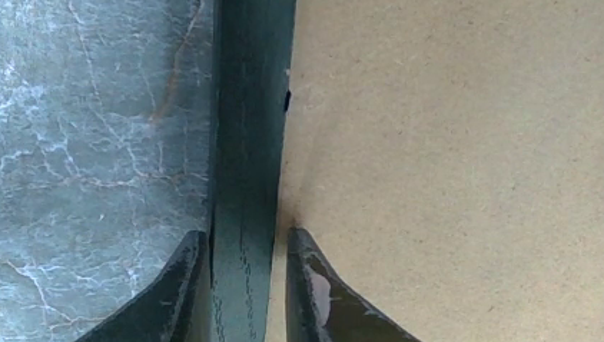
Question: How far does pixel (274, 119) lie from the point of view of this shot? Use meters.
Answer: 0.132 m

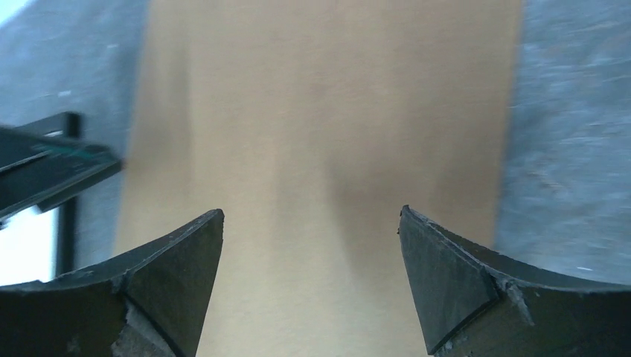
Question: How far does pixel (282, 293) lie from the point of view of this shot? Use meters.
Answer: 0.210 m

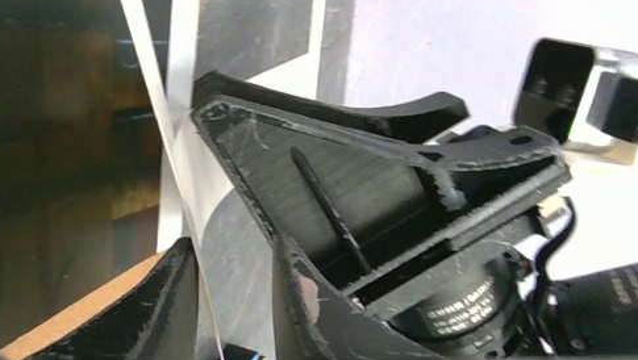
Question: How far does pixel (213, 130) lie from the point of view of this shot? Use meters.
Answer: 0.184 m

